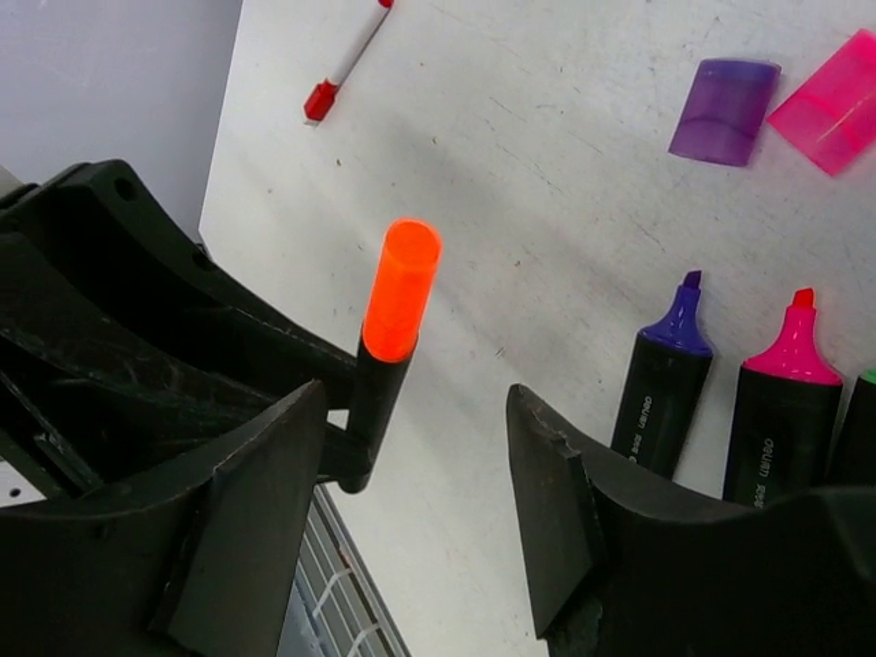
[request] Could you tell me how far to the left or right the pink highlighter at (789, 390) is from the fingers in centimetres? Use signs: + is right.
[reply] +11.1
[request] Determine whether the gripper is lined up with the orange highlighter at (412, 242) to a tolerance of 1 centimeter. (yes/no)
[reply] no
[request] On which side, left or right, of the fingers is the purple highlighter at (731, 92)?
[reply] right
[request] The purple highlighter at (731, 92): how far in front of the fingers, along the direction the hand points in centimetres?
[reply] 8.7
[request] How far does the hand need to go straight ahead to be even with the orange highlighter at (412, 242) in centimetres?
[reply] 2.8
